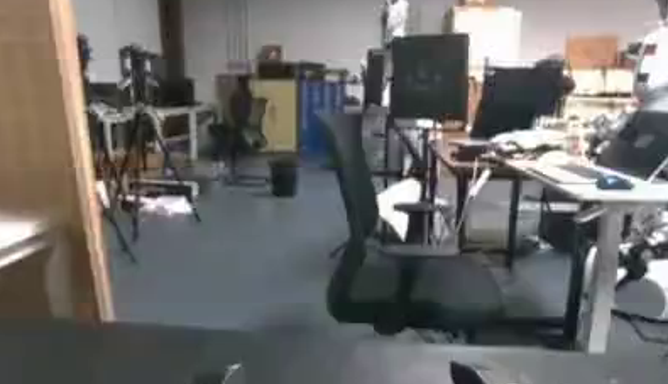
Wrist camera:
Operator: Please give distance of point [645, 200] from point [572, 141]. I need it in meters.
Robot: ~0.80 metres
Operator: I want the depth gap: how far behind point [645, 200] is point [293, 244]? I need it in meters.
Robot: ~2.62 metres
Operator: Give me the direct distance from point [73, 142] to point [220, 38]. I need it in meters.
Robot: ~6.71 metres
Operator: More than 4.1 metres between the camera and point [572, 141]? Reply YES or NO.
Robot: NO
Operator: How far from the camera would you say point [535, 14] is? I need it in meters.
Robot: ~6.82 metres
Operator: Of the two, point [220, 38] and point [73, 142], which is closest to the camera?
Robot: point [73, 142]
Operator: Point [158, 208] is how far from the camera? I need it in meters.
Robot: ~4.81 metres
